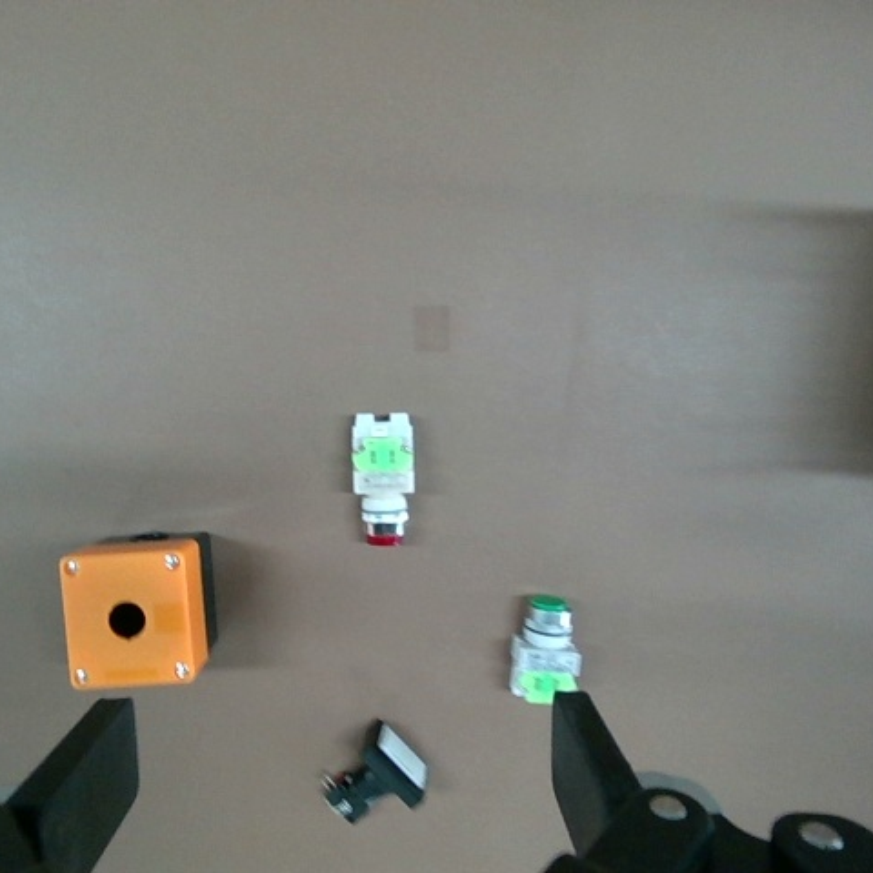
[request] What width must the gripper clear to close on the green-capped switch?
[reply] around 4.2 cm
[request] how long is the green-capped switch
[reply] around 6.8 cm
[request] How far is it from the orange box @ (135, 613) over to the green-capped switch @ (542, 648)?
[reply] around 25.0 cm
